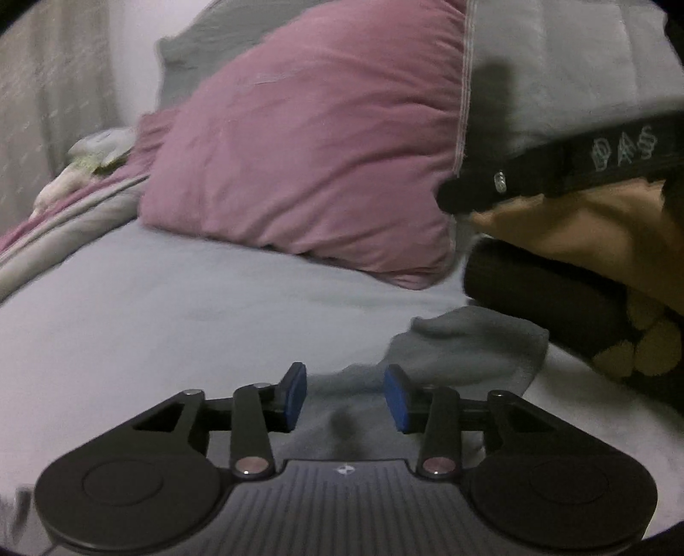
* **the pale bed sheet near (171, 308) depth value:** 31.5 cm
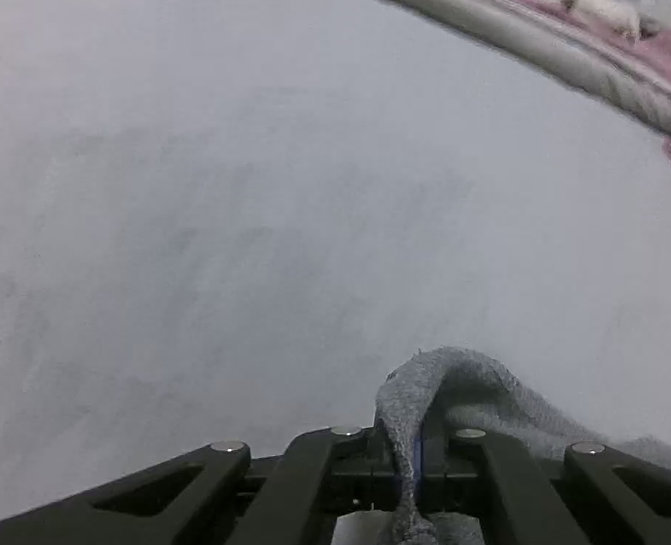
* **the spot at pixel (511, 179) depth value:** 51.7 cm
